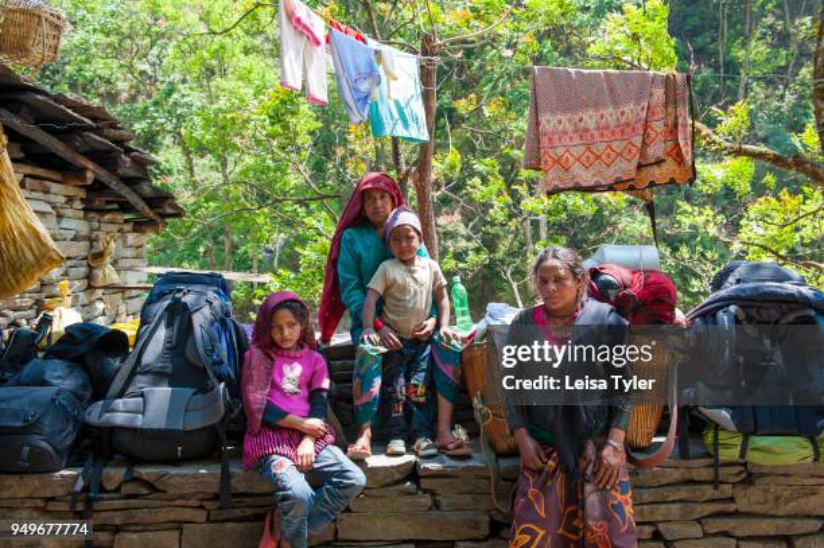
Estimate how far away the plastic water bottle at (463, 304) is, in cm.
365.4
